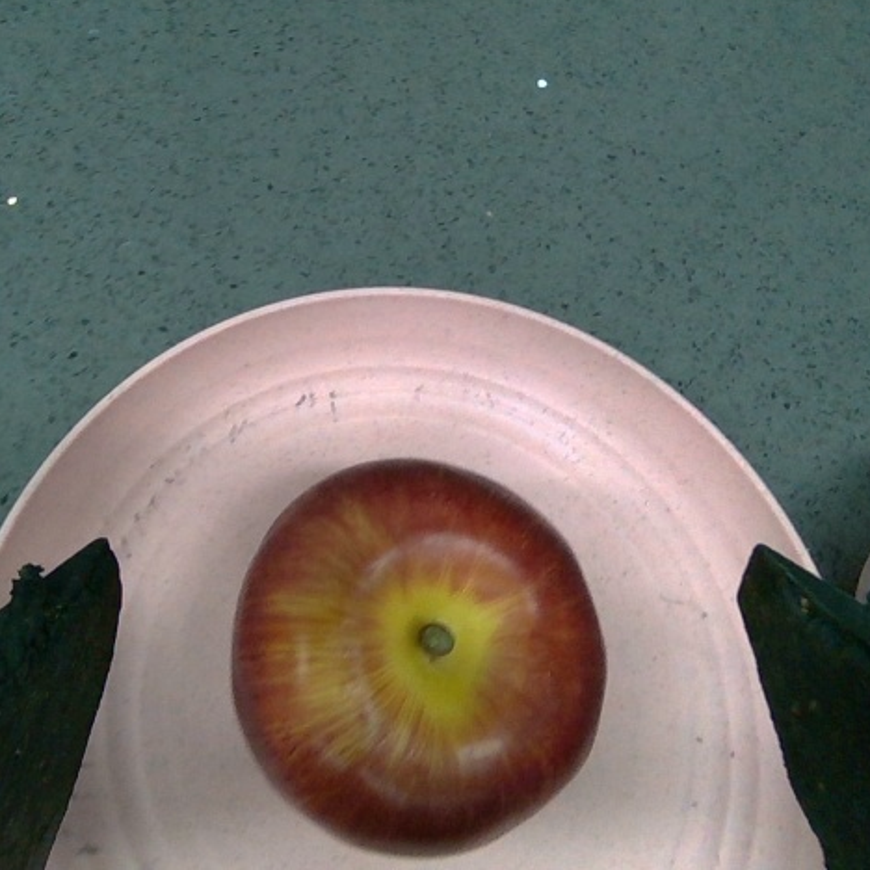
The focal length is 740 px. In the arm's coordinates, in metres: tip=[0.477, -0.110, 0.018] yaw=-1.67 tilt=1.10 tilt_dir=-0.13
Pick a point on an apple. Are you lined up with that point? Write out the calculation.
Apple: pixel (421, 657)
Spot straight below the gripper: (392, 648)
Offset right in the image ≈ 0.005 m
Offset up in the image ≈ 0.000 m
Image right, in the arm's axes = (cos(yaw), sin(yaw)) = (cos(-1.67), sin(-1.67)) = (-0.099, -0.995)
Image up, in the arm's axes = (-sin(yaw), cos(yaw)) = (0.995, -0.099)
Move = offset right × image right + offset up × image up = 0.005 × (-0.099, -0.995) + 0.000 × (0.995, -0.099) = (0.000, -0.005) m
Goal = tip + move = (0.477, -0.110) + (0.000, -0.005) = (0.477, -0.115) m
Distance to move = √(0.000² + (-0.005)²) = 0.005 m
Lined up (within 0.02 m)? 0.005 < 0.02, so yes
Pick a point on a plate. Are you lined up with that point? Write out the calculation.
Plate: pixel (320, 406)
Spot straight below the gripper: (392, 648)
Offset right in the image ≈ -0.014 m
Offset up in the image ≈ 0.088 m
Image right, in the arm's axes = (cos(yaw), sin(yaw)) = (cos(-1.67), sin(-1.67)) = (-0.099, -0.995)
Image up, in the arm's axes = (-sin(yaw), cos(yaw)) = (0.995, -0.099)
Move = offset right × image right + offset up × image up = -0.014 × (-0.099, -0.995) + 0.088 × (0.995, -0.099) = (0.089, 0.005) m
Goal = tip + move = (0.477, -0.110) + (0.089, 0.005) = (0.566, -0.105) m
Distance to move = √(0.089² + 0.005²) = 0.089 m
Lined up (within 0.02 m)? 0.089 ≥ 0.02, so no
